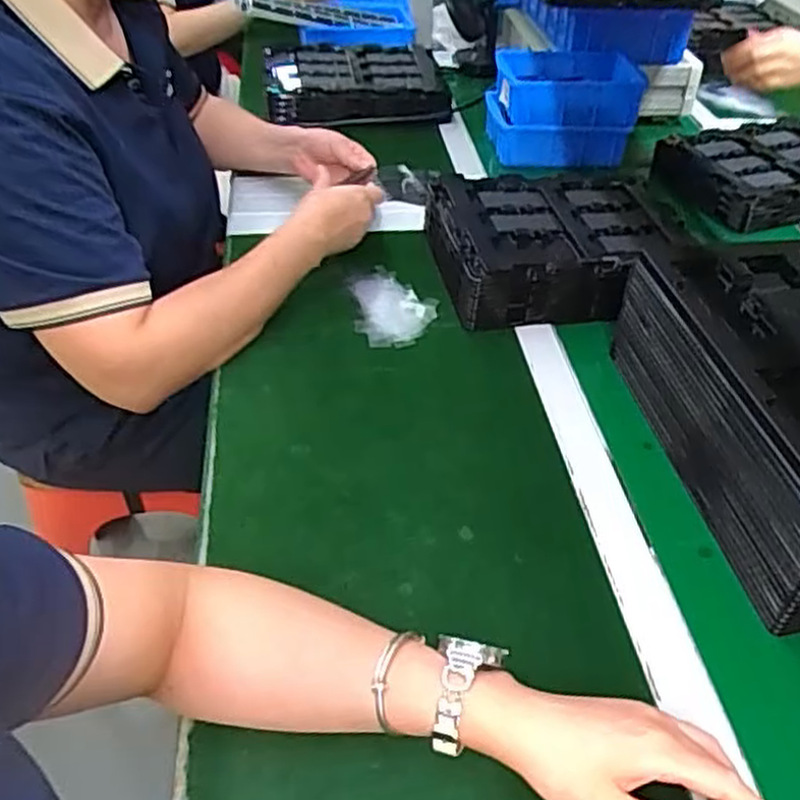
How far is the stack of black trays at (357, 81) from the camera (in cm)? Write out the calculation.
Edges: (264, 85), (447, 85)
Physical size ≈ 29.5 cm
Size in pixels = 447 − 264 = 183 px
Focal length ≈ 750 px
Distance = focal length × physical size ÷ size in pixels = 750 × 29.5 ÷ 183 = 120.9 cm
